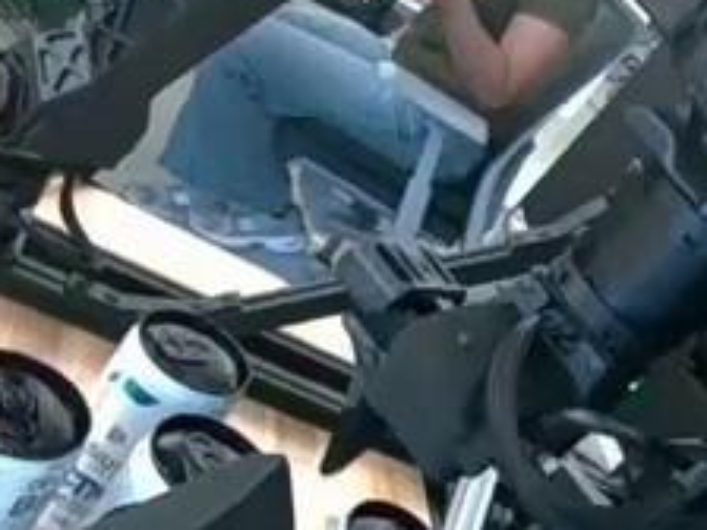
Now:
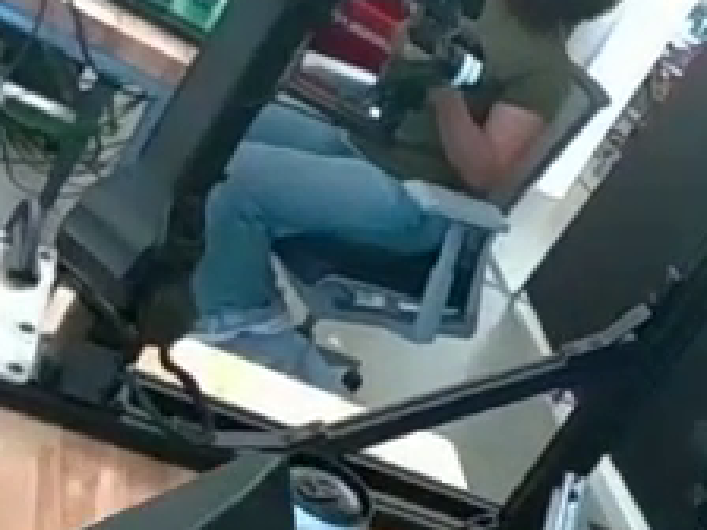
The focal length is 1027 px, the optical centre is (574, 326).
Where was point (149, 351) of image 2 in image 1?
[49, 199]
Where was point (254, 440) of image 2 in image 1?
[159, 305]
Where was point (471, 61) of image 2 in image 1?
out of view
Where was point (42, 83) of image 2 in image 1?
out of view
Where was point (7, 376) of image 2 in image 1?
out of view
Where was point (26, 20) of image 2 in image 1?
out of view
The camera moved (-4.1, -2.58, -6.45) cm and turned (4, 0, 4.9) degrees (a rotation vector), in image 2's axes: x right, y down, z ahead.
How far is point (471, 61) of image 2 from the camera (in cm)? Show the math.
Match in image 1: out of view, so can't triangulate
Depth ~ 185.4 cm
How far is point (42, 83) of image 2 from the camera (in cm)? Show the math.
Match in image 1: out of view, so can't triangulate
Depth ~ 259.6 cm
